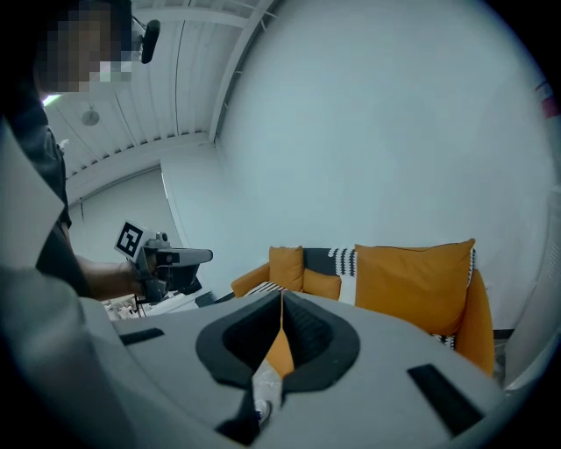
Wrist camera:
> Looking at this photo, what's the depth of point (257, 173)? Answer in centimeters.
138.3 centimeters
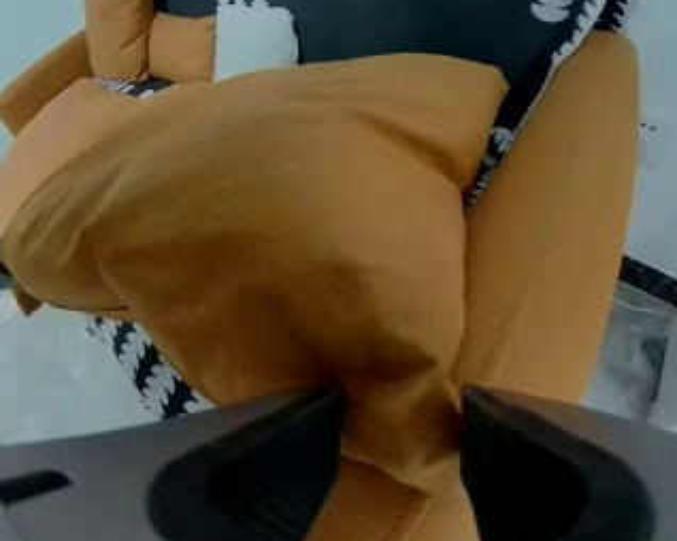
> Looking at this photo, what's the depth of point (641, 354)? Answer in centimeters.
51.6 centimeters
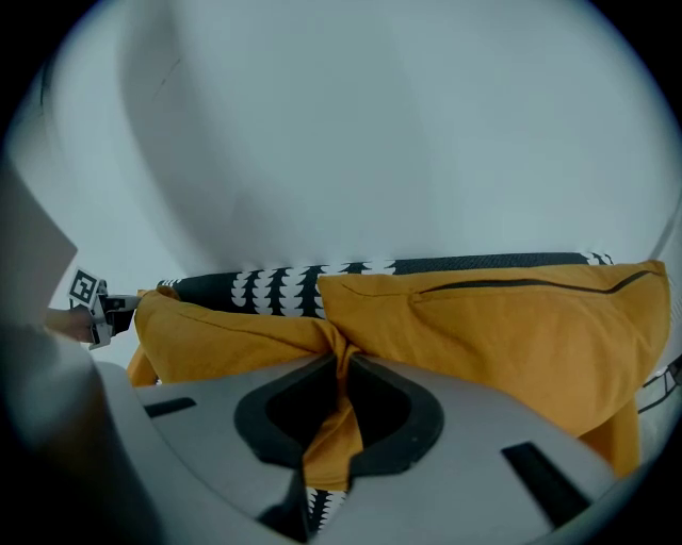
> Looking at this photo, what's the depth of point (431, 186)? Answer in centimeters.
14.5 centimeters
